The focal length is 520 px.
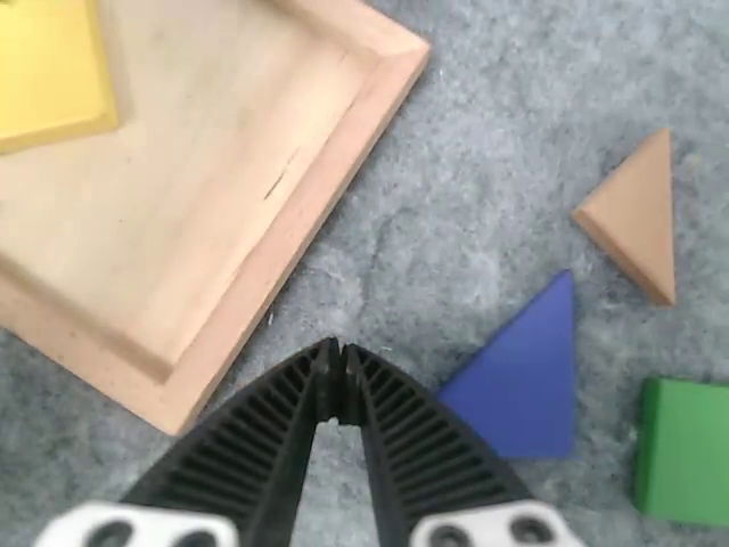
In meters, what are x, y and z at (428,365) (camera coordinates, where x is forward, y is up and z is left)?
(0.142, -0.027, -0.019)

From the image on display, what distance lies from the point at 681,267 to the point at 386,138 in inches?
3.52

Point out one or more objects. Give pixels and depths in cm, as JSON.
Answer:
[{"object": "yellow triangle", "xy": [46, 68], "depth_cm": 14.6}, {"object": "square wooden tray", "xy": [343, 137], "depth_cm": 14.2}, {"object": "tan triangle", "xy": [638, 218], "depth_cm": 13.6}, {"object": "dark blue triangle", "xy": [524, 377], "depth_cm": 13.6}]

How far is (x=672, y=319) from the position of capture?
143 mm

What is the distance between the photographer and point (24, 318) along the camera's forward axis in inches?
5.52

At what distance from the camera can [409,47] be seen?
144mm

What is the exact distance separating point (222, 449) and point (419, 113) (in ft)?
0.341

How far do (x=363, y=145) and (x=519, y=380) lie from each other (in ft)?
0.247

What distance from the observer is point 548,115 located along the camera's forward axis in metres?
0.147

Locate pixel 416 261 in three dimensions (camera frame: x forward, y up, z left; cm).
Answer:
(14.1, 0.2, -1.6)

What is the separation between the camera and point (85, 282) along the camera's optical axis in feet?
0.473

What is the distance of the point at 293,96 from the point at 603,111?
0.289 feet

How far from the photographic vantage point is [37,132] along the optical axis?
145 mm

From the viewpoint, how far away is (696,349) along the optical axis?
0.467 feet

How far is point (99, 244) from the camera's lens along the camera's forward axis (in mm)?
145
